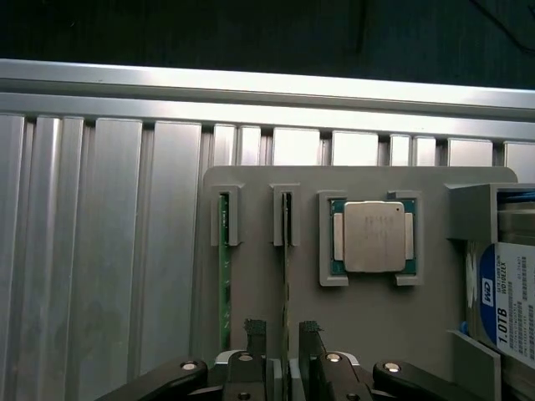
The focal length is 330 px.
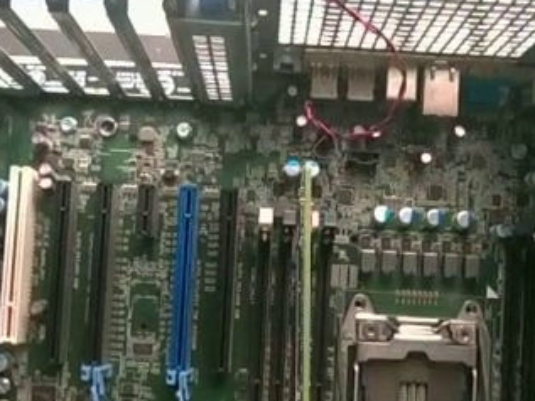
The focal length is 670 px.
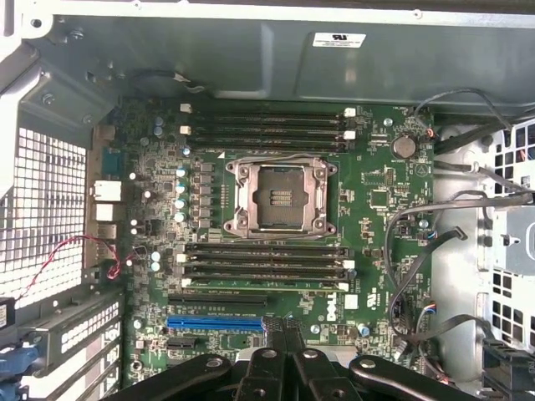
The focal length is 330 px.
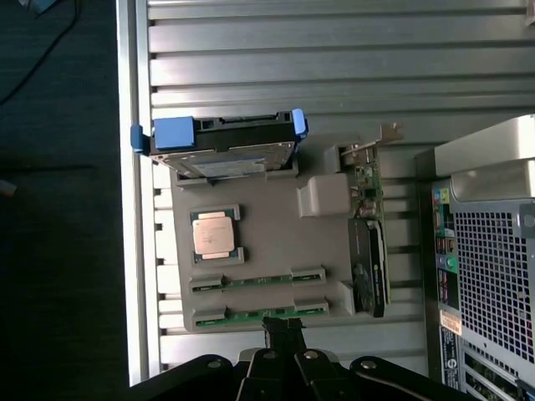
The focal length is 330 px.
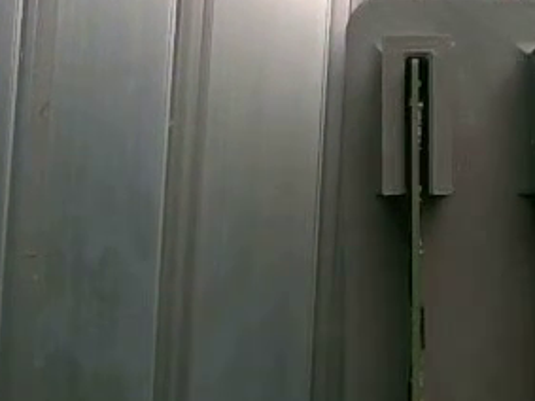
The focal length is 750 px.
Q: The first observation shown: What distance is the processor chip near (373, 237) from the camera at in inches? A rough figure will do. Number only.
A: 8
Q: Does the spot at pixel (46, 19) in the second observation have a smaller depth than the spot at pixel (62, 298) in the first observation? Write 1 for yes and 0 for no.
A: 0
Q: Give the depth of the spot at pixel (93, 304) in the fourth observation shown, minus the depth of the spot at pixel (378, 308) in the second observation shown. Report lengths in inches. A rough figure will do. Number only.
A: 35
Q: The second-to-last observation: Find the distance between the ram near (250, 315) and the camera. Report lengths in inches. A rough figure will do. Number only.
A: 14
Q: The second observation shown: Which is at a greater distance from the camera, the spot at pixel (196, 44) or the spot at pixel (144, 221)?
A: spot at pixel (144, 221)
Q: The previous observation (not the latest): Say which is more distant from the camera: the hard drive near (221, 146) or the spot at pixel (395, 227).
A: spot at pixel (395, 227)
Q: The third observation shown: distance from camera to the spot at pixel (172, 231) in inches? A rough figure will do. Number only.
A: 12
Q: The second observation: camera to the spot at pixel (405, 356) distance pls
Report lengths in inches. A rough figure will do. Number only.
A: 13
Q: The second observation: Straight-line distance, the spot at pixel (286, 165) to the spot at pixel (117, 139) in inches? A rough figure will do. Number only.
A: 3
